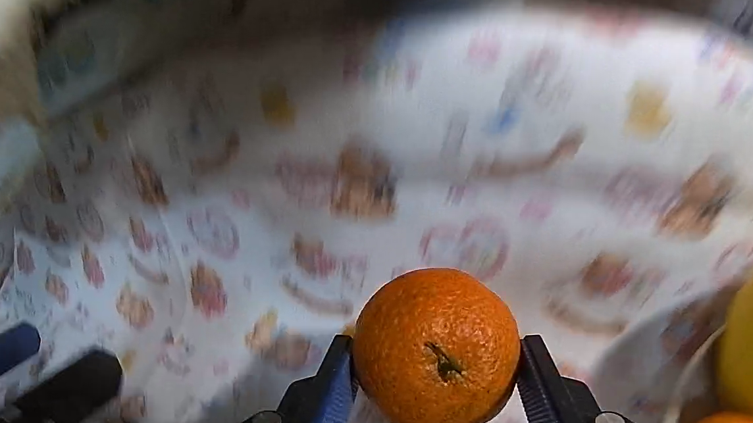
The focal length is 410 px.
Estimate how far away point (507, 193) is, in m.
0.147
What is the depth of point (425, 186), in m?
0.151
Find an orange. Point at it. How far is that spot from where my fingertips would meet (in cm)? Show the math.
Where the fingertips would meet: pixel (441, 351), depth: about 12.9 cm
Orange: pixel (436, 343), depth: about 10.0 cm
Ahead = object depth - fingertip depth = 10.0 - 12.9 = -2.9 cm
Right of the fingertips: about -0.2 cm
Down from the fingertips: about -1.0 cm
Distance = sqrt(ahead^2 + right^2 + down^2) = sqrt((-2.9)^2 + (-0.2)^2 + (-1.0)^2) = 3.1 cm
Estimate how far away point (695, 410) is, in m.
0.126
